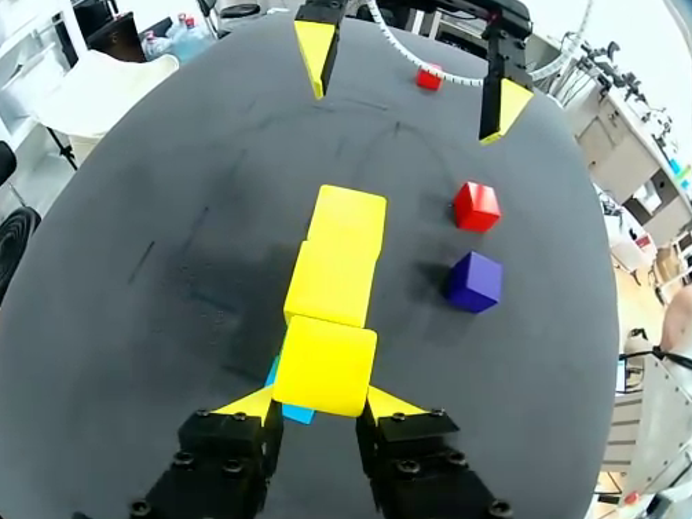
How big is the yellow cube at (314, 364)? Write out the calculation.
True size ≈ 3.1 cm
Opposite edges: (280, 357), (369, 375)
Size in the image = √((369 − 280)² + (375 − 357)²) = 91 px
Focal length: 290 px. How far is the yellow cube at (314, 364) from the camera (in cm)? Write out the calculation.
Depth = focal length × true size / size in the image = 290 × 3.1 / 91 = 9.9 cm
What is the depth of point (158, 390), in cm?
17.2
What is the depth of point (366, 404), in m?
0.096
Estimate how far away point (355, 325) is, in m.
0.107
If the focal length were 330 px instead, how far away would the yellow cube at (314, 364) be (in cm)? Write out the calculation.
Depth = focal length × true size / size in the image = 330 × 3.1 / 91 = 11.2 cm
